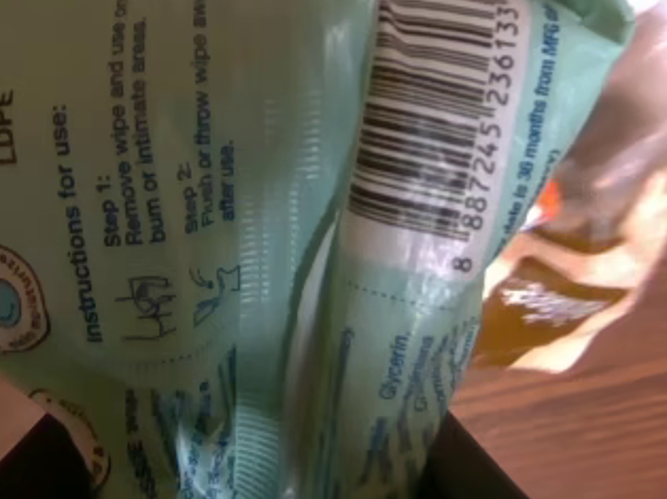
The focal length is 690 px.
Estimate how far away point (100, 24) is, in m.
0.063
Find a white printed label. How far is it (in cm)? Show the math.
Location: (453, 35)
Endpoints: (365, 110), (512, 130)
Size in the image = √((512 - 365)² + (130 - 110)²) = 148 px
Actual size ≈ 1.4 cm
Depth = focal length · actual size / size in the image = 690 · 1.4 / 148 = 6.5 cm
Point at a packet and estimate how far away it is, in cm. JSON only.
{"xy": [245, 111], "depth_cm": 6.2}
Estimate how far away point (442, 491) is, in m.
0.060
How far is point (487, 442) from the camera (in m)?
0.339
